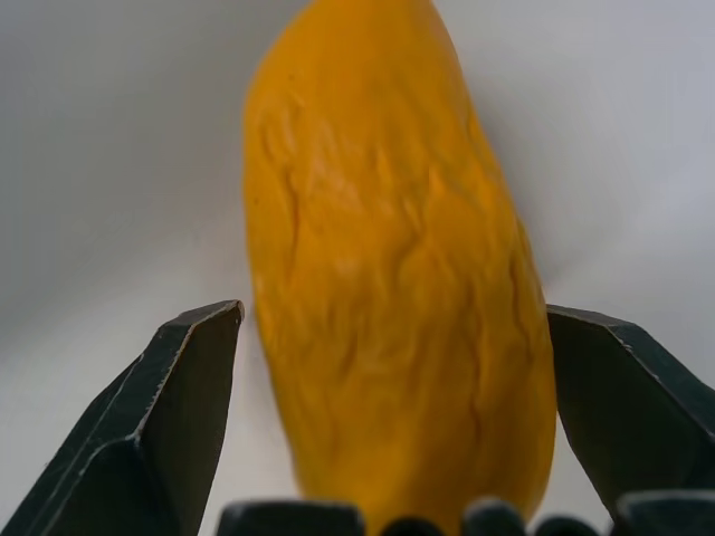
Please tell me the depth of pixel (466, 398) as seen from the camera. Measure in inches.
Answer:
2.5
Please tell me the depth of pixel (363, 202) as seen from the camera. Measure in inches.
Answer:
2.5
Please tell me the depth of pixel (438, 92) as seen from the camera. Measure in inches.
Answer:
2.6
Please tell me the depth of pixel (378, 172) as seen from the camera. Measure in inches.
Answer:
2.5
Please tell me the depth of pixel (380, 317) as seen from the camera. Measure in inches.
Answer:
2.5
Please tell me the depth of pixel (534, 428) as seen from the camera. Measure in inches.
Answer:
2.7
